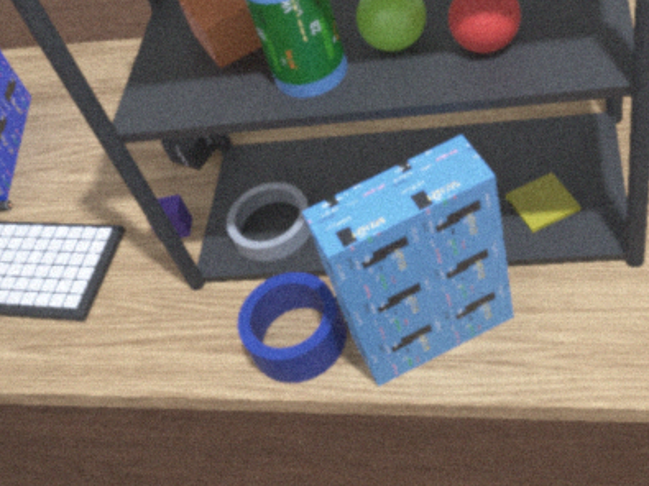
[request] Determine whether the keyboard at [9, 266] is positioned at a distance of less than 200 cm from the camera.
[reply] yes
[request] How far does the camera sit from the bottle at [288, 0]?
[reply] 69.2 cm
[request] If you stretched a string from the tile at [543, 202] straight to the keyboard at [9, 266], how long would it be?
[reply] 62.6 cm
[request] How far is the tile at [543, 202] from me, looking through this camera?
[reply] 92.2 cm
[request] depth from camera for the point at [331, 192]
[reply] 100.9 cm
